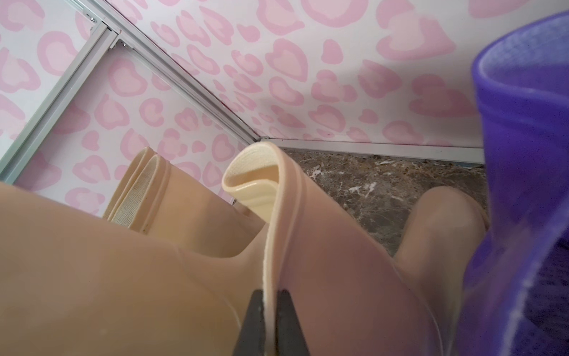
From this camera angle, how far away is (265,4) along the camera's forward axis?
281mm

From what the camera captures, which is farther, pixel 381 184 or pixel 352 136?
pixel 352 136

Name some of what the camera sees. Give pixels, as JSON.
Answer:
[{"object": "purple boot", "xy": [539, 174]}]

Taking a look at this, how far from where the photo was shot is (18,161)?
36.0 centimetres

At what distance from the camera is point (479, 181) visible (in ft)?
1.030

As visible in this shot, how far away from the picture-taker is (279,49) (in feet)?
1.107

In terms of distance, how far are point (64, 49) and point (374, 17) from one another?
20.32 inches

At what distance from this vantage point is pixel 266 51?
0.353 metres

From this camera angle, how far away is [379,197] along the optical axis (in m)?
0.380

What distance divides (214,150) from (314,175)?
299 millimetres

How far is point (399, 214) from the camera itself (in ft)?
1.156

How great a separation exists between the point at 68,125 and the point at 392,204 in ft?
1.902

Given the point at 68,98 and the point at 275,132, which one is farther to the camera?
the point at 275,132

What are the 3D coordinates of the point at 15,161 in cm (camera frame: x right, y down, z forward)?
(-43.9, -2.6, 35.8)

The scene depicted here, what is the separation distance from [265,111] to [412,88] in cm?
30.2

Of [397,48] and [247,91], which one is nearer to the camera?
[397,48]

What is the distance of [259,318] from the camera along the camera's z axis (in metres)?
0.078

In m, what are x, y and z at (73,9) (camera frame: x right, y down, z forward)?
(-0.382, -0.284, 0.393)
